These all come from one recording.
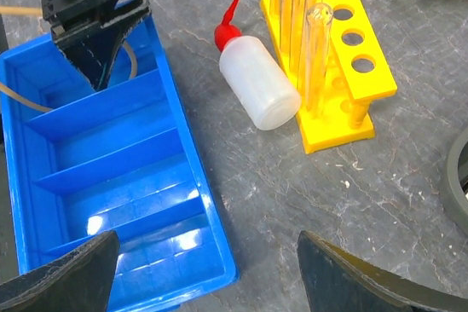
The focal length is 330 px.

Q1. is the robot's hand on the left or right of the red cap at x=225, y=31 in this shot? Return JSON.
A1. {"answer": "left"}

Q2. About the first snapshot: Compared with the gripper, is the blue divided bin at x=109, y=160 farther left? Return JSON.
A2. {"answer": true}

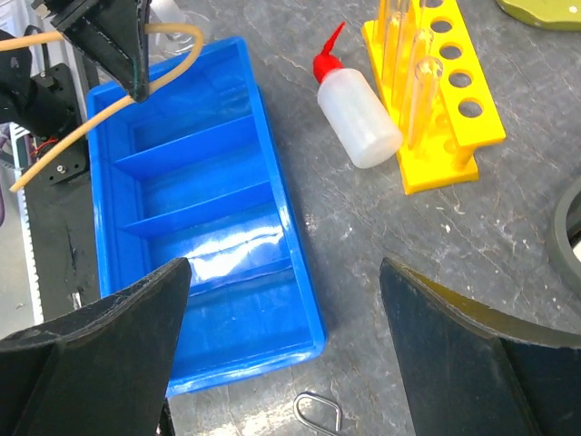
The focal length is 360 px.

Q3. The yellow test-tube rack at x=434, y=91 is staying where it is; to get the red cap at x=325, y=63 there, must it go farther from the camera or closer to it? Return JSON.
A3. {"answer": "closer"}

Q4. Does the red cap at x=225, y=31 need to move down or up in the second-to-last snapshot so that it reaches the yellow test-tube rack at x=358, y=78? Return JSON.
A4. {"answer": "down"}

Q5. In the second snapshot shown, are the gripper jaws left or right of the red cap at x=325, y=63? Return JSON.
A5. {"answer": "left"}

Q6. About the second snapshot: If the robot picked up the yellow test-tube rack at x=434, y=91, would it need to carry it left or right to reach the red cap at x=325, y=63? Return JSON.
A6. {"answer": "left"}

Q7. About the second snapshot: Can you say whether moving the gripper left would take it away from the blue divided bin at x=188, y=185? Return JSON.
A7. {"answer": false}

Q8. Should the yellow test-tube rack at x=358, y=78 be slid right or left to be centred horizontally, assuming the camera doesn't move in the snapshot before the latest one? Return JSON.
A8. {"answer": "left"}

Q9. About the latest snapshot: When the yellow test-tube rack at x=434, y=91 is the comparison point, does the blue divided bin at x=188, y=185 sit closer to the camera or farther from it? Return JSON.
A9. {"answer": "farther"}

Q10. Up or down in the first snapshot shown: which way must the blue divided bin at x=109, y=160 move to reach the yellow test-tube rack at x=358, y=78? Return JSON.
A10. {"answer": "up"}

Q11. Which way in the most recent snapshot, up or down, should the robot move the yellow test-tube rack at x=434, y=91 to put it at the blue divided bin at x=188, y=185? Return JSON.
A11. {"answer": "down"}

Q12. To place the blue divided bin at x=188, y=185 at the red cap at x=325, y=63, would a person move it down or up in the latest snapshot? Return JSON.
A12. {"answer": "up"}

